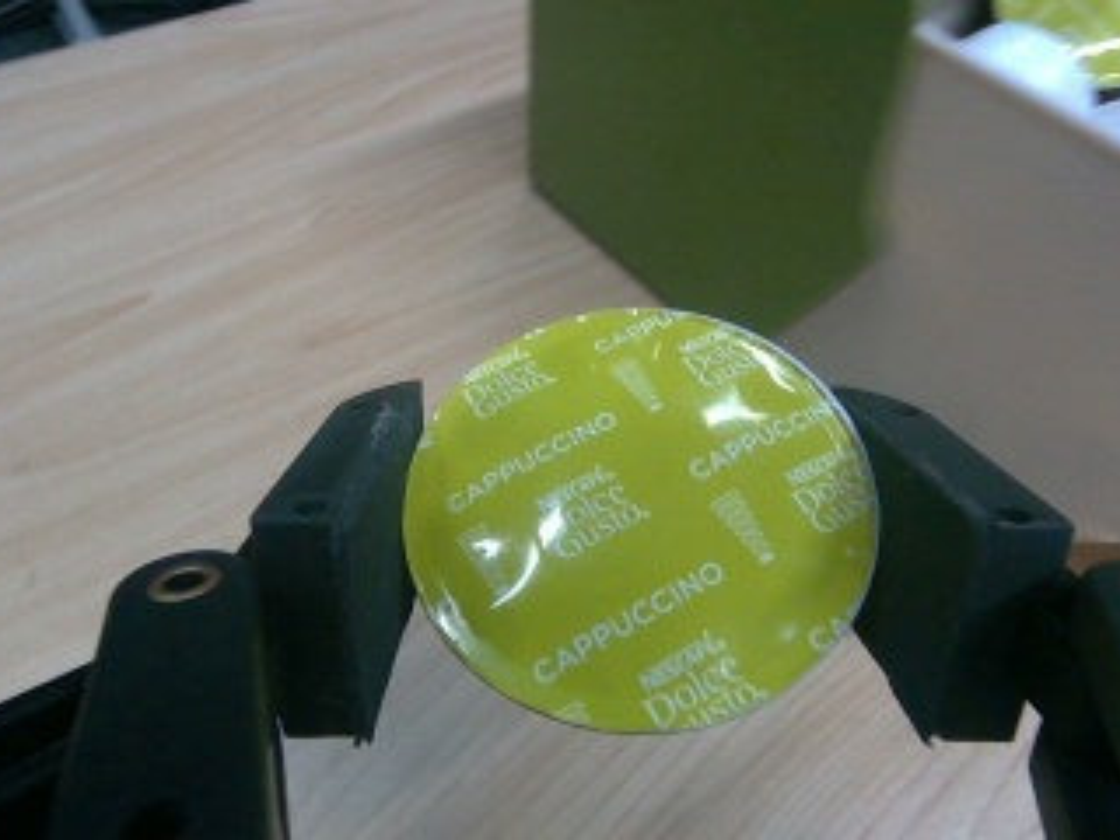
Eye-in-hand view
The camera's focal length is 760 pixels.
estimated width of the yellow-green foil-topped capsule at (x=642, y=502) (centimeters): 5
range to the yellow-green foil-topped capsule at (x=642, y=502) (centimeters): 8
